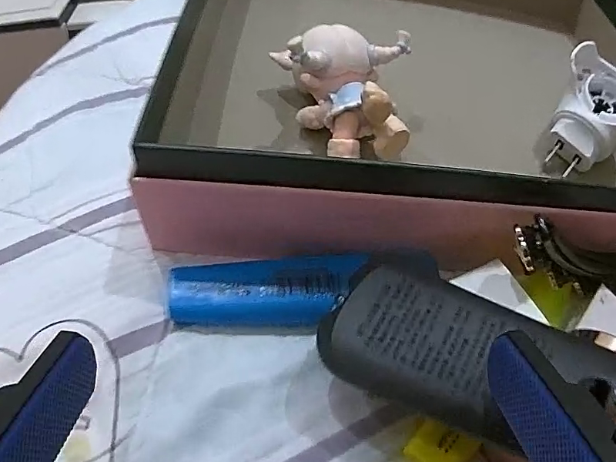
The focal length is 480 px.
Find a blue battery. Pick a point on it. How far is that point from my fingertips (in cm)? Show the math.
Where the fingertips would meet: at (287, 322), depth ≈ 13.1 cm
Blue battery: at (261, 299), depth ≈ 16.5 cm
Forward = object depth - fingertip depth = 16.5 - 13.1 = 3.4 cm
Right of the fingertips ≈ -0.9 cm
Down from the fingertips ≈ 0.1 cm
Distance = sqrt(forward^2 + right^2 + down^2) = sqrt(3.4^2 + (-0.9)^2 + 0.1^2) = 3.5 cm
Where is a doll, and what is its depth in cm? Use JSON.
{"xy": [346, 84], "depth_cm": 21.3}
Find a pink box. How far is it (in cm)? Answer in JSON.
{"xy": [438, 222], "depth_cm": 16.4}
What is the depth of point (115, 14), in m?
0.297
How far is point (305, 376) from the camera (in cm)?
15.9
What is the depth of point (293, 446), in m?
0.143
